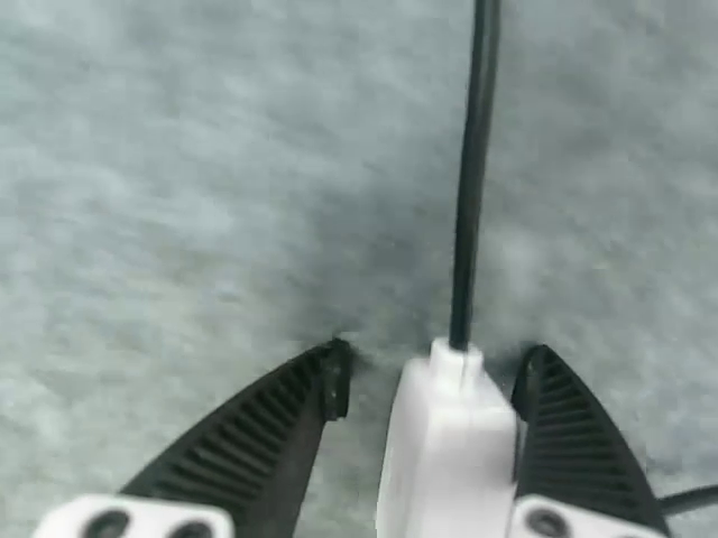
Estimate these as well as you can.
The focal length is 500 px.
Question: Is the spot at (607, 59) more distant from the camera than 0.2 metres? Answer in JSON.
Answer: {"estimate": false}

Question: The spot at (267, 126) — depth in m? A rough figure will do. Answer in JSON.
Answer: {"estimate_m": 0.11}

Question: depth of the spot at (204, 210)
Use m. A rough figure will do. Answer in JSON.
Answer: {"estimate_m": 0.11}

Question: The spot at (421, 64) is how far from the camera in m? A rough figure will do. Answer in JSON.
Answer: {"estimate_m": 0.10}

Question: the depth at the spot at (261, 118) in m? A rough figure will do. Answer in JSON.
Answer: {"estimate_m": 0.10}

Question: Distance of the spot at (265, 406) from the lens in m? A rough figure will do. Answer in JSON.
Answer: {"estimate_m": 0.10}

